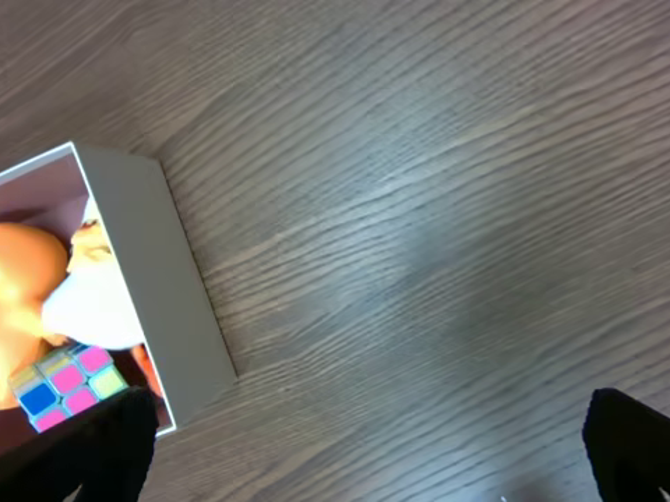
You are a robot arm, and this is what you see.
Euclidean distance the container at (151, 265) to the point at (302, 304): 0.11 metres.
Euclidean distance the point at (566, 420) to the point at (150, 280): 0.31 metres.
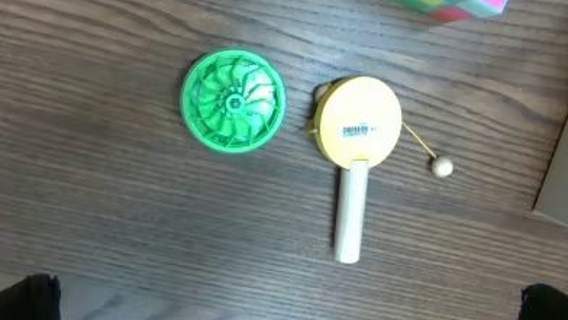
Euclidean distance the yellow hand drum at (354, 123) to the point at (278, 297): 0.11 metres.
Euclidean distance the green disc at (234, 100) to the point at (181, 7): 0.06 metres.
